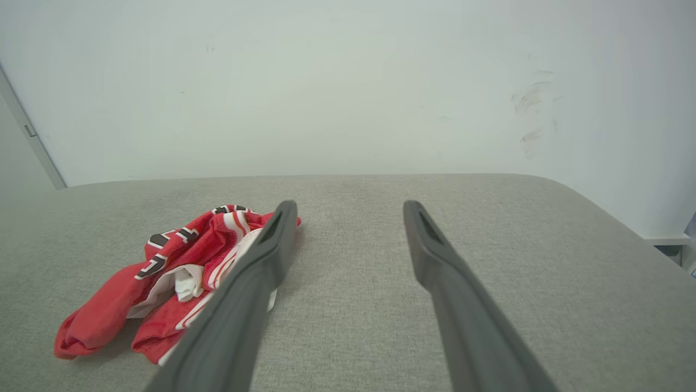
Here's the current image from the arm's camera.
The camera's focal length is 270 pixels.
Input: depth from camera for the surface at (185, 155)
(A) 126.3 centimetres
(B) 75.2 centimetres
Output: B
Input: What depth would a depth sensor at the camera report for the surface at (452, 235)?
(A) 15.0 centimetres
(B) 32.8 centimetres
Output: B
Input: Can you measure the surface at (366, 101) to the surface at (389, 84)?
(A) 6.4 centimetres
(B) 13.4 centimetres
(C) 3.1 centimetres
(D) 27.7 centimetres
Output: A
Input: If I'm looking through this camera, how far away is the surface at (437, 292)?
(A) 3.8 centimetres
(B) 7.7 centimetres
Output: B
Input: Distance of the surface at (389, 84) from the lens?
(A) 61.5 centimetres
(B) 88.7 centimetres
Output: A
